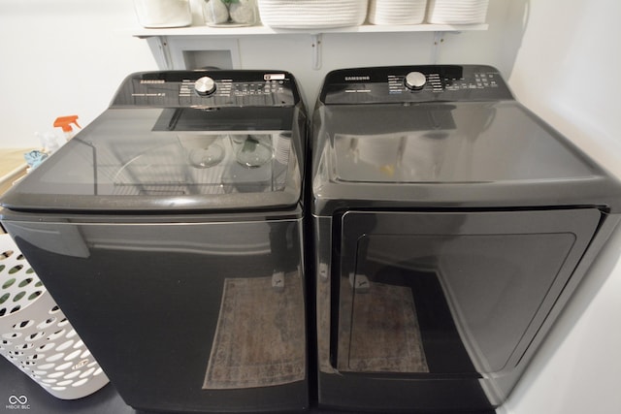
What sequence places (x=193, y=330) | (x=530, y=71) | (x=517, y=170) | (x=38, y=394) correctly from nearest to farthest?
(x=517, y=170) → (x=193, y=330) → (x=530, y=71) → (x=38, y=394)

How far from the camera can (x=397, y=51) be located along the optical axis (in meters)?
1.36

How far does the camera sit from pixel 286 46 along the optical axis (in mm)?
1359

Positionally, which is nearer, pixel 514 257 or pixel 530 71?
pixel 514 257

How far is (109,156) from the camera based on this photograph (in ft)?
2.99

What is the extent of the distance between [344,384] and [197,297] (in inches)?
24.0

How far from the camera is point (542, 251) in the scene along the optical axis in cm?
79

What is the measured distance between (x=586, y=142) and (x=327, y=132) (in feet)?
2.29

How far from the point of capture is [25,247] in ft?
2.66

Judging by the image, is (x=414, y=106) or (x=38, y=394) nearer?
(x=414, y=106)

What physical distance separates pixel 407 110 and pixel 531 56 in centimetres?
51

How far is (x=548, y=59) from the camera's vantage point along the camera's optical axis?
3.55ft

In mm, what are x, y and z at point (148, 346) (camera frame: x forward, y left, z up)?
(1030, 492, -426)

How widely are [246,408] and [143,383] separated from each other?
0.37 m

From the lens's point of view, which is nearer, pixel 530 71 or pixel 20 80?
pixel 530 71

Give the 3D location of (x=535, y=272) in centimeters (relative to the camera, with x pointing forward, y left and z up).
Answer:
(84, -56, -16)

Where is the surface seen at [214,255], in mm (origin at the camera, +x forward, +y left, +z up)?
(797, 225, -114)

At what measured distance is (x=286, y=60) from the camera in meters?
1.39

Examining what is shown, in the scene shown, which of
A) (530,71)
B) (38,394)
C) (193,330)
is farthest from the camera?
(38,394)

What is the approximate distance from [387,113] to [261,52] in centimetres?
64

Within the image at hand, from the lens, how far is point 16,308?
1230 millimetres

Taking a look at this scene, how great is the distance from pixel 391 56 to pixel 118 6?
1.08 m

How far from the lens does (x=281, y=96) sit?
1175mm
